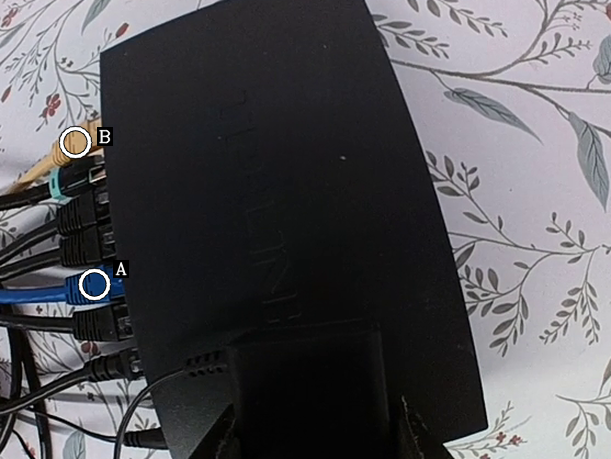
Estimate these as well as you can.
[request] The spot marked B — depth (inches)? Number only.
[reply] 4.9
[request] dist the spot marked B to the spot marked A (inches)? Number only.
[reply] 2.2
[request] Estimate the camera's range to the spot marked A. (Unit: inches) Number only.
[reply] 4.6
